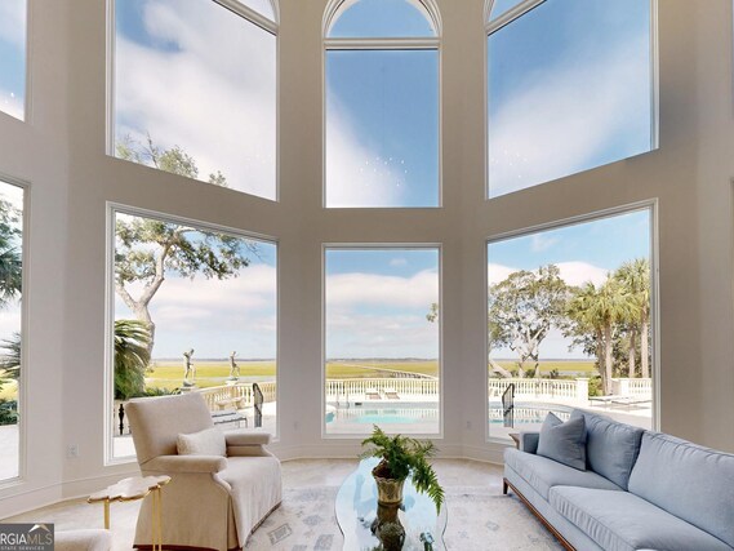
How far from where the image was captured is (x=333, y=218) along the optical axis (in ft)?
17.6

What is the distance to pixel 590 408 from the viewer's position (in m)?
4.35

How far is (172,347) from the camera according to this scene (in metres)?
4.60

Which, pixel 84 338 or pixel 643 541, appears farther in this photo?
pixel 84 338

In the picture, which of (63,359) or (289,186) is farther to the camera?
(289,186)

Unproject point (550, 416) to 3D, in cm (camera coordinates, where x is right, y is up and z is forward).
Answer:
(155, -119, 353)

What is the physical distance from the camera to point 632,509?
234 centimetres

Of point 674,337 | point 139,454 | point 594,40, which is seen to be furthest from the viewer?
point 594,40

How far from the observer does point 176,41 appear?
4.79 meters

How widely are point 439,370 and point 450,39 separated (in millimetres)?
4171

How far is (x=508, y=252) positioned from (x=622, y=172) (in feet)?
4.68

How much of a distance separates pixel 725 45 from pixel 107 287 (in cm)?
593

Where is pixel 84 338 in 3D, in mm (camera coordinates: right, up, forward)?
(-2604, -585, 4046)

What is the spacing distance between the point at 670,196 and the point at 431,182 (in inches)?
102

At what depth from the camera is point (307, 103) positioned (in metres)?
5.44

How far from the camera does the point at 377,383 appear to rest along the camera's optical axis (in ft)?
17.5

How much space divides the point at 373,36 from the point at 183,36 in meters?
2.28

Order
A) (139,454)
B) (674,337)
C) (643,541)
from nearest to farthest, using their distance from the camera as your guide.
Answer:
(643,541), (139,454), (674,337)

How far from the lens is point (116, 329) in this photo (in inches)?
170

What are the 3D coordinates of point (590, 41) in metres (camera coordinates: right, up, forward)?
(2.39, 2.50, 4.45)

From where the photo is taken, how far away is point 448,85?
210 inches

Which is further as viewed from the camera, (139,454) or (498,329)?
(498,329)

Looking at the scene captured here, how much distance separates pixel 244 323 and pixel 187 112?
2.46 metres
